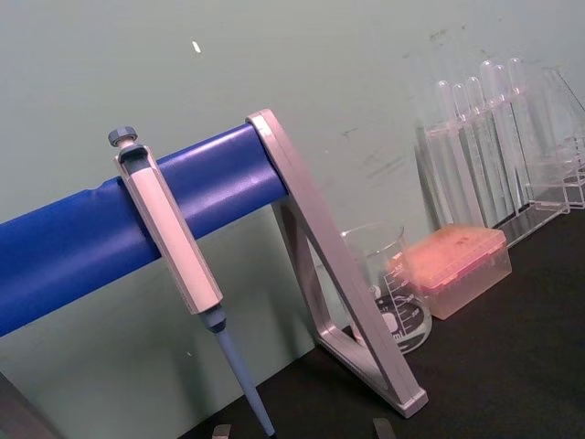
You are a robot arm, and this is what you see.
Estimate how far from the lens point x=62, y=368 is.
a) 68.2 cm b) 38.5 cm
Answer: b
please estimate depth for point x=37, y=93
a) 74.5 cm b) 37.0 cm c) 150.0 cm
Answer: b
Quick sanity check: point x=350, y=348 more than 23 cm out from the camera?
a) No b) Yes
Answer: b
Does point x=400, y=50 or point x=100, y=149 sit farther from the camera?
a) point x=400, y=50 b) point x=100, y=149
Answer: a
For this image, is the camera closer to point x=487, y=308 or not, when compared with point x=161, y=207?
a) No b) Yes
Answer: a
